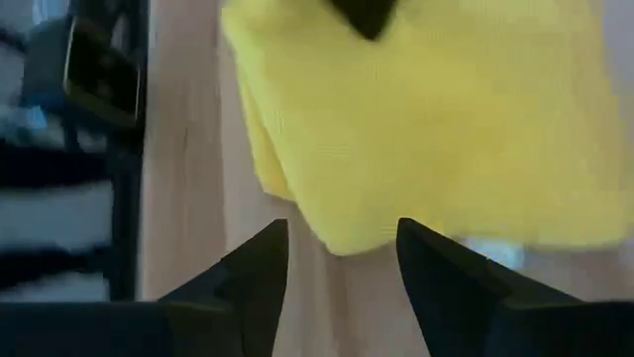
Measure the straight-line distance from the spot at (546, 111) to the spot at (406, 237). (in cm) Answer: 10.1 centimetres
What's the depth of the spot at (146, 214) in this frame? (in cm) Answer: 18.8 centimetres
What is the distance between the spot at (464, 271) and the spot at (368, 212), measured point to point? (in cm) Answer: 7.4 centimetres
Between the spot at (79, 77) and the spot at (406, 237), which is nearer the lens? Answer: The spot at (406, 237)
Could you tell me how far apart the spot at (146, 214) and the spot at (631, 197) really are? (in cm) Answer: 23.8 centimetres
how much further is the spot at (546, 111) than the spot at (464, 271) from the cam
(in cm) Answer: 7.4 centimetres
Looking at this photo, what's the depth of the spot at (631, 197)? (in cm) Answer: 13.3 centimetres
